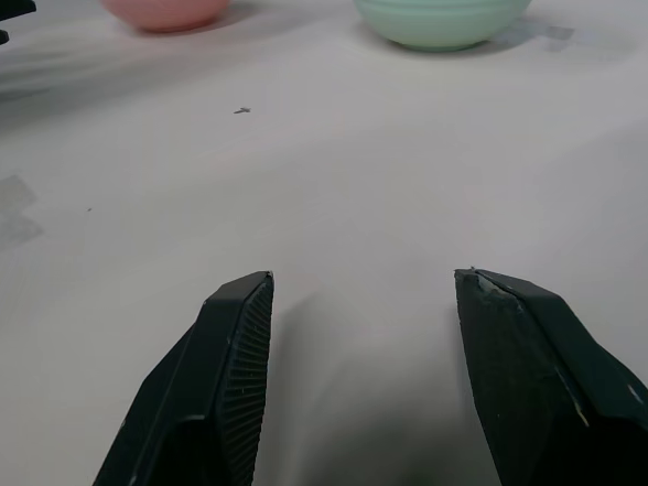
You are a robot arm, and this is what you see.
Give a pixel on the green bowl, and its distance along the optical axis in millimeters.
(442, 7), 233 mm
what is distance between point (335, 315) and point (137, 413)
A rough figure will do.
Around 69 mm
